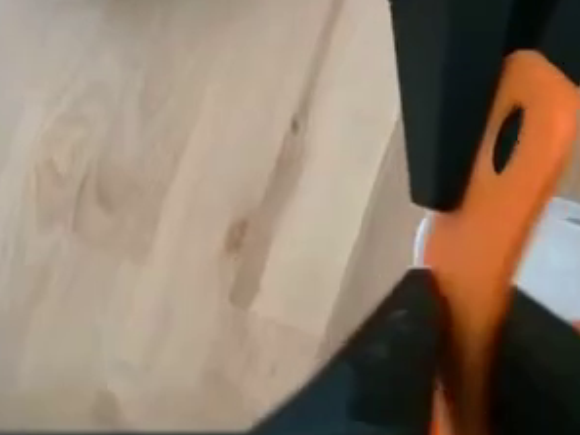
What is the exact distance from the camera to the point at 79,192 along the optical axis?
1.081 ft

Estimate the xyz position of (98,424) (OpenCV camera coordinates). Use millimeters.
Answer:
(-86, 95, 316)

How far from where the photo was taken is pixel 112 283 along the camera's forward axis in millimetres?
319

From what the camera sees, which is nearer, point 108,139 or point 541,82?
point 541,82

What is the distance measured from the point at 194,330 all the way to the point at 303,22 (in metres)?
0.150

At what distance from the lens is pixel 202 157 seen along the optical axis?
0.306 m

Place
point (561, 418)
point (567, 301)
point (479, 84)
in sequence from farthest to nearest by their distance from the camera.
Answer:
point (567, 301), point (479, 84), point (561, 418)

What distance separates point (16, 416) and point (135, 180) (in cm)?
12.7

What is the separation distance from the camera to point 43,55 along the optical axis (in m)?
0.343

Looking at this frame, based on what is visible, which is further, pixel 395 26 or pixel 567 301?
pixel 567 301

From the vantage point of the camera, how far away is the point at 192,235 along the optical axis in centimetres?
30.5

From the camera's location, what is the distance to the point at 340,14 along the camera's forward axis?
28.6 centimetres

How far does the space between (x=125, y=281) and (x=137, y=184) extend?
0.046m

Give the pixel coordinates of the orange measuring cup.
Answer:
(495, 209)

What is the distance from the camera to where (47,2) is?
1.131 ft

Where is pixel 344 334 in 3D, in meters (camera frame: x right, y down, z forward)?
(0.025, 0.050, 0.276)

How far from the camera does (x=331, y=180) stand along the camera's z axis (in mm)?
282

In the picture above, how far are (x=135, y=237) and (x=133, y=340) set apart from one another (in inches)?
1.89
